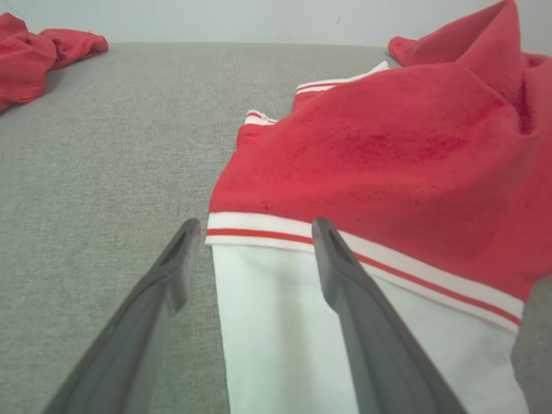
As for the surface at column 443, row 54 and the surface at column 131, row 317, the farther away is the surface at column 443, row 54.
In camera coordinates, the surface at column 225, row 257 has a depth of 13.6 cm.
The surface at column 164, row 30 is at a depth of 49.9 cm.
